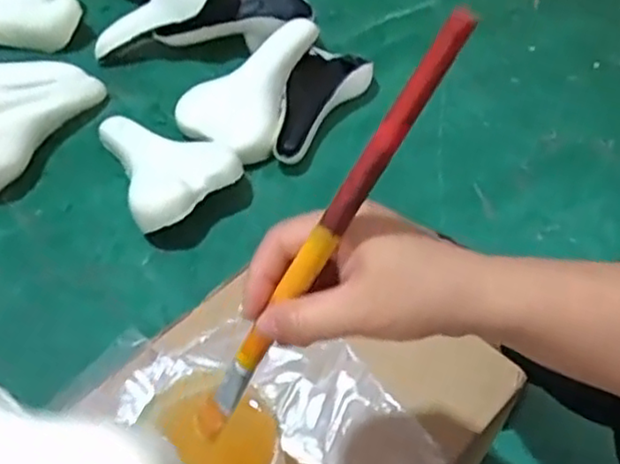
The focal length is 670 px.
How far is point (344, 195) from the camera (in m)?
0.324
